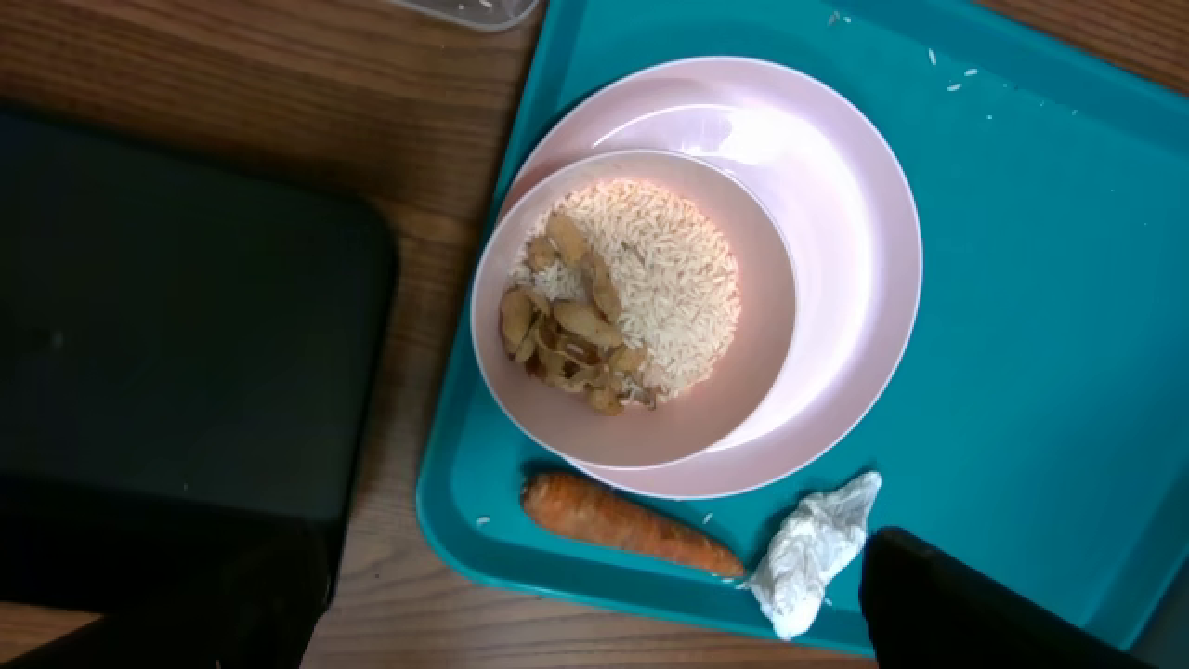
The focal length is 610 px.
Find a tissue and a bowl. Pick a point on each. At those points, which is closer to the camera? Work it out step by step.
Tissue: at (820, 539), depth: about 29.6 cm
Bowl: at (641, 437), depth: about 24.9 cm
Depths: 24.9 < 29.6
Answer: bowl
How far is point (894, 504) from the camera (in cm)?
31.5
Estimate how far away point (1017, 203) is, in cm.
28.0
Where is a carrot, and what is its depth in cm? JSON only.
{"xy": [567, 502], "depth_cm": 26.3}
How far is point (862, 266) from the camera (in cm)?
27.3
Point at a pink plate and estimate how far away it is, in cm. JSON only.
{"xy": [736, 112], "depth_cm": 24.6}
